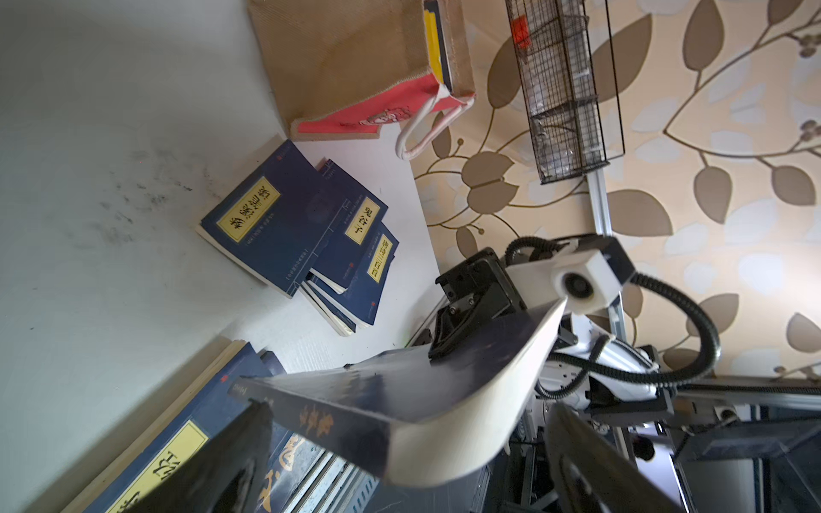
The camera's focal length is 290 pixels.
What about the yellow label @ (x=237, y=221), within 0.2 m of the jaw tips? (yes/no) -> No.
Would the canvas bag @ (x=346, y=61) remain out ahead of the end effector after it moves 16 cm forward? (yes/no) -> Yes.
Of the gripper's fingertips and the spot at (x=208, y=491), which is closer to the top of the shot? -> The gripper's fingertips.
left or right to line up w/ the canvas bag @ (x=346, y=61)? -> Left.
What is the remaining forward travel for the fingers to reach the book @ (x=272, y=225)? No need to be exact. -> 28 cm.
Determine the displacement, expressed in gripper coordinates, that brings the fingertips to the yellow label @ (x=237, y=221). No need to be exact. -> 20 cm left, then 3 cm down, then 26 cm forward.
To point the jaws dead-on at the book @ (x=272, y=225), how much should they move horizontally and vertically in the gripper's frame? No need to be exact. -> 18 cm left, then 5 cm down.
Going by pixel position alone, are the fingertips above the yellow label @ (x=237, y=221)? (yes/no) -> No.
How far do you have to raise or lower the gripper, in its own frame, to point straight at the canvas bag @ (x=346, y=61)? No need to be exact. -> 13 cm up.
